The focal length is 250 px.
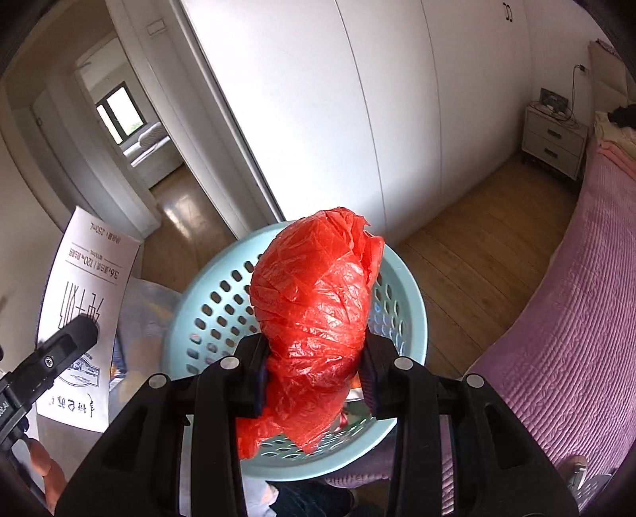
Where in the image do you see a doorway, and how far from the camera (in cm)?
[131, 131], 339.6 cm

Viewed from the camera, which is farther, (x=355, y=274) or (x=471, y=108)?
(x=471, y=108)

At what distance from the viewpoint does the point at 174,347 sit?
22.5 centimetres

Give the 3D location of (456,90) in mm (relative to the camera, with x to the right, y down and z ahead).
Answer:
(549, -664, 682)

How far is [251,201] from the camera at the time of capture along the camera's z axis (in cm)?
122.1

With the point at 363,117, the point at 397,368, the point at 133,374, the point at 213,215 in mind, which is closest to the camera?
the point at 397,368

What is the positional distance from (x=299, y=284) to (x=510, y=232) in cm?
128.5

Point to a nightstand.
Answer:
(555, 143)

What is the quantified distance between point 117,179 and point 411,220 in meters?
2.407

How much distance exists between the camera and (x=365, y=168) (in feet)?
2.354

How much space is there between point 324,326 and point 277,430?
4.9 centimetres

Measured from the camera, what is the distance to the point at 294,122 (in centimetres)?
51.7

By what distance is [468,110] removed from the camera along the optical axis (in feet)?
2.549

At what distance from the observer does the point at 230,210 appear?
118.4 cm

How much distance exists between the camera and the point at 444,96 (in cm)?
67.9

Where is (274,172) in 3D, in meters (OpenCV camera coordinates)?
(-0.103, -0.208, 0.567)

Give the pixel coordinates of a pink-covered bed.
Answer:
(576, 338)

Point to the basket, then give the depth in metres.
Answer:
(413, 318), 0.173 metres

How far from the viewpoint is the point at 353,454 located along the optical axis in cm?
12.2

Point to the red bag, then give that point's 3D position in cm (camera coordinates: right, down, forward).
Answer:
[318, 310], at (0.0, 1.8, 8.3)

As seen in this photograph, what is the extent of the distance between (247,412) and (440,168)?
1106mm

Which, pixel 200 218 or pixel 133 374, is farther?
pixel 200 218
